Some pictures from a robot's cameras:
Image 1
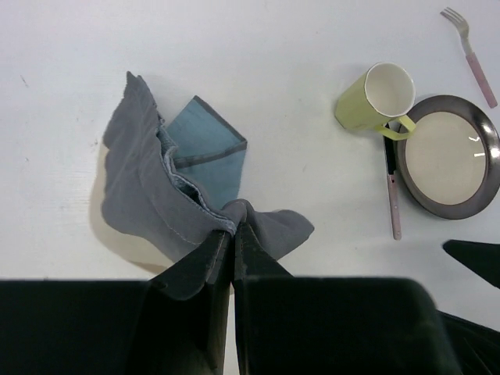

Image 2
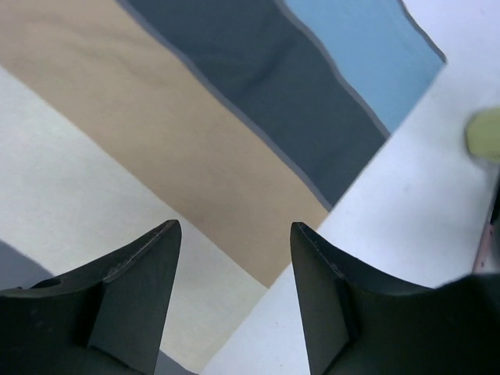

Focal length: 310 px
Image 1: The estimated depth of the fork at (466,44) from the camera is 23.4 in.
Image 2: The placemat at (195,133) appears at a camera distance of 11.0 in.
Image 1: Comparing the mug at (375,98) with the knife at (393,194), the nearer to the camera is the mug.
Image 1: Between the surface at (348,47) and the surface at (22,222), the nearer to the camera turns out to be the surface at (22,222).
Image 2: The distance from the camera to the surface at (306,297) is 4.4 in.
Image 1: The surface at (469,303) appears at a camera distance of 21.7 in.
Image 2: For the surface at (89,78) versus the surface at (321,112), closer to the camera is the surface at (89,78).
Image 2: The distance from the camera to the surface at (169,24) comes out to 10.6 in.
